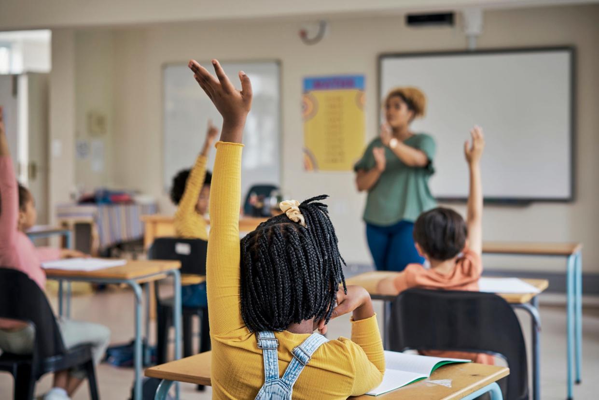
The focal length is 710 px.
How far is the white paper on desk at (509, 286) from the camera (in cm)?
244.1
